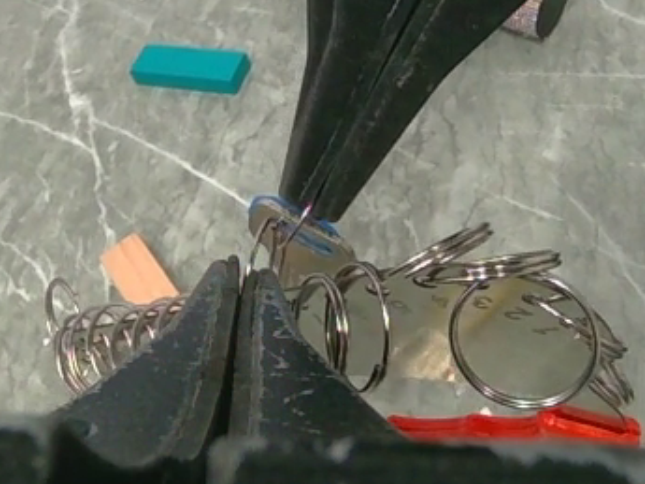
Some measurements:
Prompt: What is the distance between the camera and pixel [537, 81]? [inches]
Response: 17.7 inches.

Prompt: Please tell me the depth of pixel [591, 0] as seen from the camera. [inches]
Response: 18.6 inches.

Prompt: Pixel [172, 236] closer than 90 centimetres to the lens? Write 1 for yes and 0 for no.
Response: 1

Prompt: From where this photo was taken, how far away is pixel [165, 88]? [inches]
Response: 20.1 inches.

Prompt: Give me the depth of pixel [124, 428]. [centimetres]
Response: 7.7 centimetres.

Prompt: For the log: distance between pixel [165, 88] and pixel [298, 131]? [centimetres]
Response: 39.4 centimetres.

